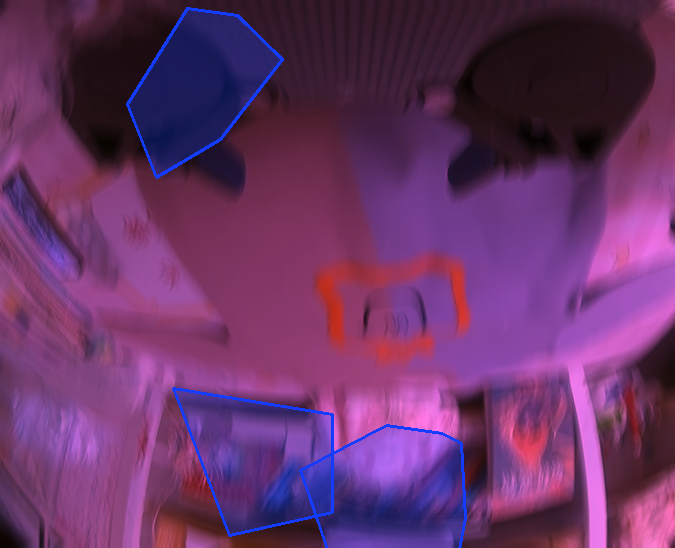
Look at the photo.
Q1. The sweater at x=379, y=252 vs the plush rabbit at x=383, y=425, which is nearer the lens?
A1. the sweater

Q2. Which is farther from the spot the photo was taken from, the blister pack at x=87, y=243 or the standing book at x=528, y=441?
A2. the standing book

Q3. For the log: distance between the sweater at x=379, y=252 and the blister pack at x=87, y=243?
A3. about 310 mm

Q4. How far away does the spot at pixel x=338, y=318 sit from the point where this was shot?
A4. about 310 mm

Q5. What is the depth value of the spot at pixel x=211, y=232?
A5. about 236 mm

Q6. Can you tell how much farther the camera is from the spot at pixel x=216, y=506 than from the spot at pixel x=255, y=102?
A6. about 448 mm

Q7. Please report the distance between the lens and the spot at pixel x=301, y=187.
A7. about 202 mm

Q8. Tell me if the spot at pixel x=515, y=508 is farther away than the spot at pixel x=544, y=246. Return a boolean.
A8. true

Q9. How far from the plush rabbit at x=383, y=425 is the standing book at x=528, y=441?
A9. about 249 mm

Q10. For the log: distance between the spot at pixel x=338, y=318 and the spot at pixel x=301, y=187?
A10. about 152 mm

